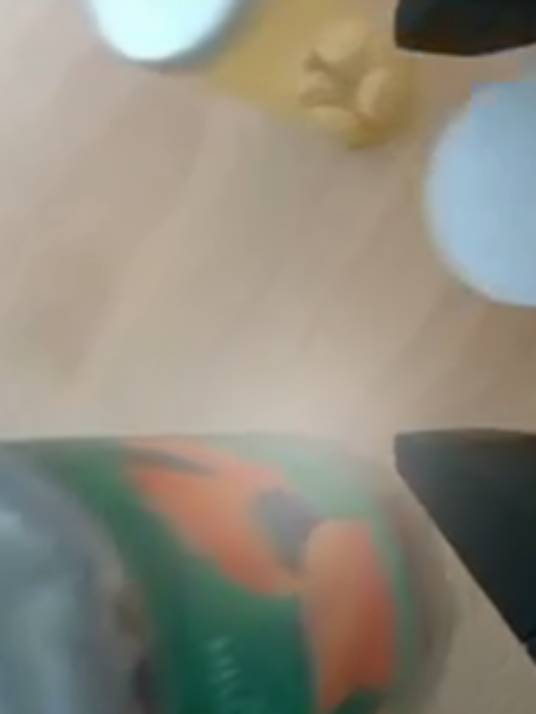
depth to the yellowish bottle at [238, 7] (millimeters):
134
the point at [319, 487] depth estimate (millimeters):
160
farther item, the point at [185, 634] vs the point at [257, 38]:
point at [257, 38]
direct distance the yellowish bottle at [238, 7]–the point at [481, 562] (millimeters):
84
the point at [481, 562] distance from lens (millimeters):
83
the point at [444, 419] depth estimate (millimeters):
181
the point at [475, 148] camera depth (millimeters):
109
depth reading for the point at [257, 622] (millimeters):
126
